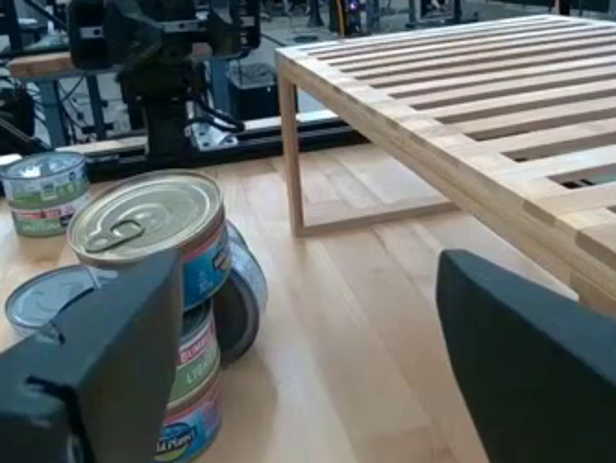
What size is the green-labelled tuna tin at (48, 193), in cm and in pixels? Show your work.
True size ≈ 7.9 cm
Endpoints: (8, 202), (88, 186)
Size in the image = √((88 - 8)² + (202 - 186)²) = 82 px
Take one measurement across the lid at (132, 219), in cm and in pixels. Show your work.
True size ≈ 8.3 cm
Endpoints: (71, 240), (219, 191)
Size in the image = √((219 - 71)² + (240 - 191)²) = 156 px
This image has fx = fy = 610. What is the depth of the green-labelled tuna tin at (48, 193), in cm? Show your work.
Distance from the camera = focal length × true size / size in the image = 610 × 7.9 / 82 = 58.8 cm
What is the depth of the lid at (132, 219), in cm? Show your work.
Distance from the camera = focal length × true size / size in the image = 610 × 8.3 / 156 = 32.5 cm
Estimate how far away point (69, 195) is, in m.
0.61
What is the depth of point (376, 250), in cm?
51.0
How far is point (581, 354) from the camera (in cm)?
7.0
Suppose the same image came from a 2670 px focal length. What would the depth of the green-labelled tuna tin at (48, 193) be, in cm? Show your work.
Distance from the camera = focal length × true size / size in the image = 2670 × 7.9 / 82 = 257.2 cm
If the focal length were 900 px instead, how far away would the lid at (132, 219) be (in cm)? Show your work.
Distance from the camera = focal length × true size / size in the image = 900 × 8.3 / 156 = 47.9 cm
